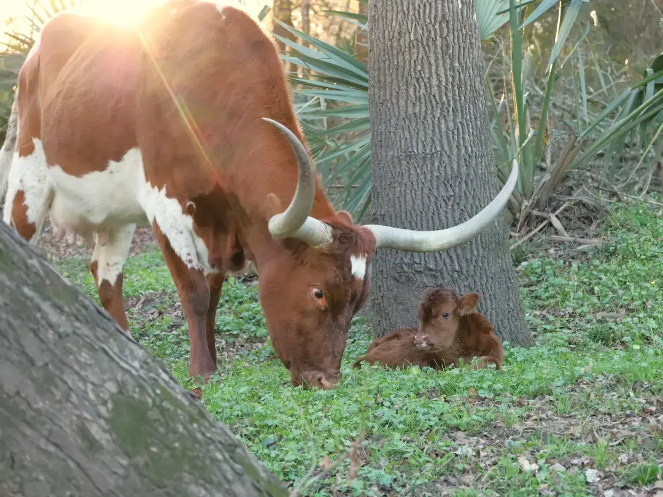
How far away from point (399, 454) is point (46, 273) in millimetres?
1898

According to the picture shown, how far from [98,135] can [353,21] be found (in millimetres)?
3427

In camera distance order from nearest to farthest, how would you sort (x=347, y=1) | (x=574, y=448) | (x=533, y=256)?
(x=574, y=448), (x=533, y=256), (x=347, y=1)

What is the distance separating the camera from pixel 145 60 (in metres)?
5.71

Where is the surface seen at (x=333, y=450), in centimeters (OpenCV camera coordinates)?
(1, 88, 334)

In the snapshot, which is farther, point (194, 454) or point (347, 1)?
point (347, 1)

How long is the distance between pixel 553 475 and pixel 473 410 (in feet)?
2.67

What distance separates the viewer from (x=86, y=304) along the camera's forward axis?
2.09m

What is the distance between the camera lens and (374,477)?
3145 millimetres

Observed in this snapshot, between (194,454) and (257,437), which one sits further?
(257,437)

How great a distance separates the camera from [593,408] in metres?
3.81

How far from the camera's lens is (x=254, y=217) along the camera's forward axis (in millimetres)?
5094

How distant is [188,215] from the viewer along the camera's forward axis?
5422mm

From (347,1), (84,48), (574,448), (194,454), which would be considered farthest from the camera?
(347,1)

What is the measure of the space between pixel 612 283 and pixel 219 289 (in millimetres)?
3787

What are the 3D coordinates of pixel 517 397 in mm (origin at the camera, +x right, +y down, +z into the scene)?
(998, 803, 4098)

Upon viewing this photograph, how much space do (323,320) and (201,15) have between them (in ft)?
8.37

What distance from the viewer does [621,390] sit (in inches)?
159

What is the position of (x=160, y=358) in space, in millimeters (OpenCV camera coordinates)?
(-1484, 957, 6621)

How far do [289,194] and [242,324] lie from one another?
306 centimetres

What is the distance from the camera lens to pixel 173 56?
5570 millimetres

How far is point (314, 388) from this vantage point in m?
4.48

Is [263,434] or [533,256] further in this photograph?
[533,256]
